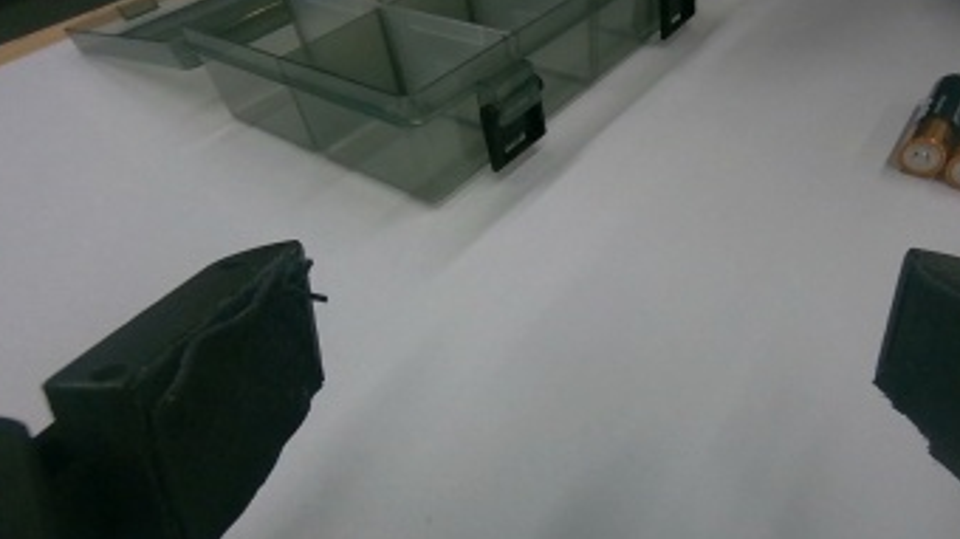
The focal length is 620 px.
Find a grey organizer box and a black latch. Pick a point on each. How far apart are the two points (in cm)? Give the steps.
Grey organizer box: at (399, 63), depth ≈ 24.4 cm
Black latch: at (512, 122), depth ≈ 21.2 cm
Offset in the image plane ≈ 5.8 cm
Depth offset = 24.4 − 21.2 = 3.2 cm
Straight-line distance = √(offset in the image plane² + depth offset²) = √(5.8² + 3.2²) = 6.6 cm
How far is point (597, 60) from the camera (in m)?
0.255
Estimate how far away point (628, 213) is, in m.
0.203
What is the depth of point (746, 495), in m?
0.134
